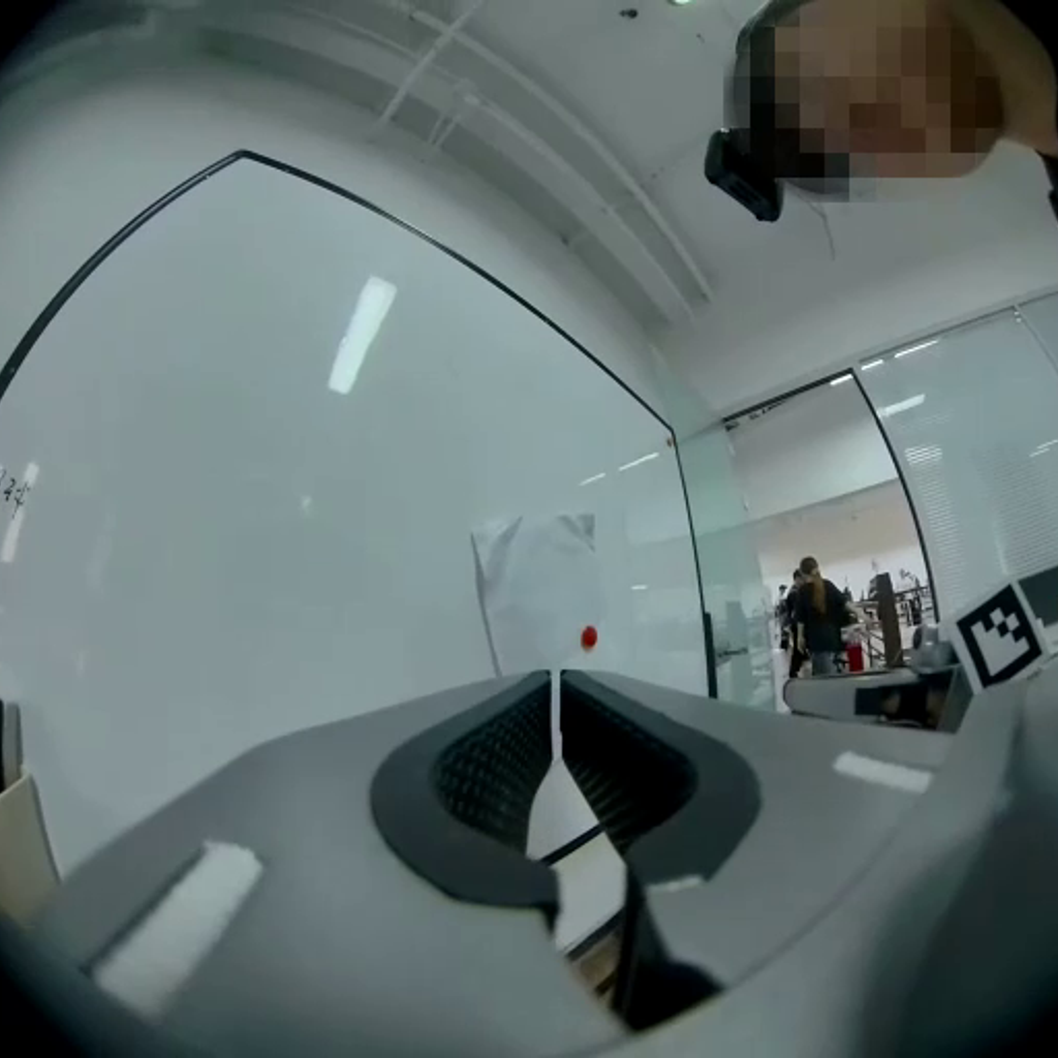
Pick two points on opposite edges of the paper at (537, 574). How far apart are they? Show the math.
Real size ~ 19.8 cm
Endpoints: (529, 515), (552, 670)
Size in the image = sqrt((552 - 529)**2 + (670 - 515)**2) = 157 px
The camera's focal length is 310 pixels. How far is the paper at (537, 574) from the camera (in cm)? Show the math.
Depth = focal length * real size / size in the image = 310 * 19.8 / 157 = 39.1 cm
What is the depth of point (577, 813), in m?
0.327
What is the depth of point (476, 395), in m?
0.381
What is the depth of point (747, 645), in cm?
105.7
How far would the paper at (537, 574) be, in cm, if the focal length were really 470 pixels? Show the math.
Depth = focal length * real size / size in the image = 470 * 19.8 / 157 = 59.3 cm
